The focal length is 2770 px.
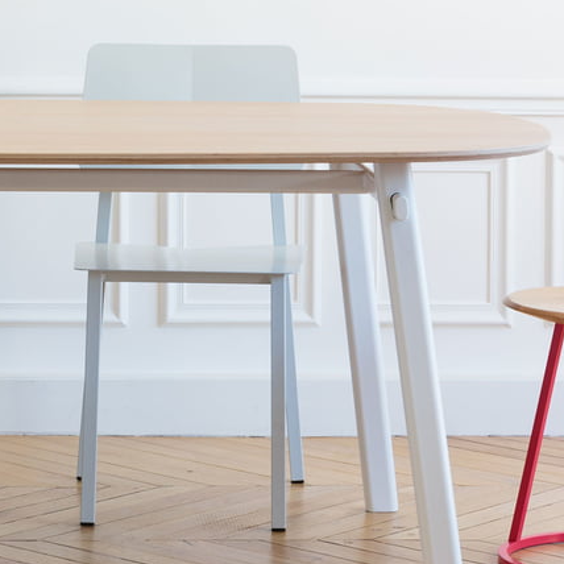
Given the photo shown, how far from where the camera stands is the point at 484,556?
4.75 meters

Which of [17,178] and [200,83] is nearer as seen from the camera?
[17,178]

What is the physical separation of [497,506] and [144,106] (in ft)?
3.41

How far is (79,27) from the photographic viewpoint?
6220 mm

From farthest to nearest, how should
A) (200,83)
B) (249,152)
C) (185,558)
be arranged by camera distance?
(200,83)
(185,558)
(249,152)

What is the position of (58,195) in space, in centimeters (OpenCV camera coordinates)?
(-51, -20, 636)

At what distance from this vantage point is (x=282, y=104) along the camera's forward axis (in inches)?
201

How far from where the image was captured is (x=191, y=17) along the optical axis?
622 cm

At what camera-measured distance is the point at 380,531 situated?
5012mm

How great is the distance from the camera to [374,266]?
632 cm

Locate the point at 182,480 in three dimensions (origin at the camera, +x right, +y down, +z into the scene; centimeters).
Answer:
(-20, 40, 562)

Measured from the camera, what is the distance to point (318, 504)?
5339 mm

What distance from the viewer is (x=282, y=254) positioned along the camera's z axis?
5257mm

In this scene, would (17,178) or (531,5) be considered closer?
(17,178)

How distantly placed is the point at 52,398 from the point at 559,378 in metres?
1.16

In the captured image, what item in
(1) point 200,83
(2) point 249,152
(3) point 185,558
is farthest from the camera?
(1) point 200,83

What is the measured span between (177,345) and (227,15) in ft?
2.52

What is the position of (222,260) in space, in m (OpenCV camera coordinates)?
(-0.11, -0.04, 5.18)

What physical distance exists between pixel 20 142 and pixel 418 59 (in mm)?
2637

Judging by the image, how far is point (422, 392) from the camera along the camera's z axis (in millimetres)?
4001

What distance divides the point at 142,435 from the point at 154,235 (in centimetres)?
46

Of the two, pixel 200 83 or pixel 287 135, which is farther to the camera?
pixel 200 83

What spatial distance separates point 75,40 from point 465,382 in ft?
3.88
